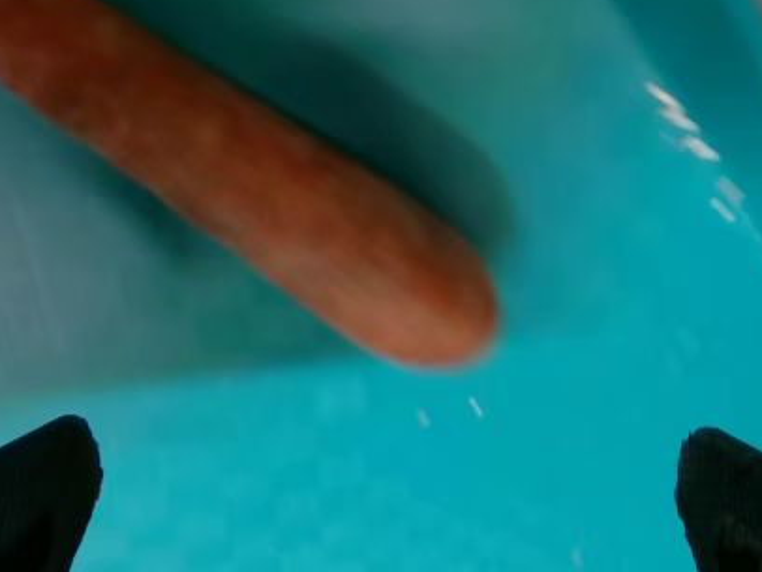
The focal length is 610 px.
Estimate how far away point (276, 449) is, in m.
0.15
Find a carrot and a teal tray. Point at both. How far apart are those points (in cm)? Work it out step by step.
Carrot: at (344, 242), depth ≈ 9.5 cm
Teal tray: at (520, 44), depth ≈ 11.2 cm
Gap across the image ≈ 4.8 cm
Depth gap = 11.2 - 9.5 = 1.7 cm
Total distance = √(gap across the image² + depth gap²) = √(4.8² + 1.7²) = 5.1 cm
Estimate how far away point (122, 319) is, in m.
0.12
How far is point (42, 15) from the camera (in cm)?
7.8
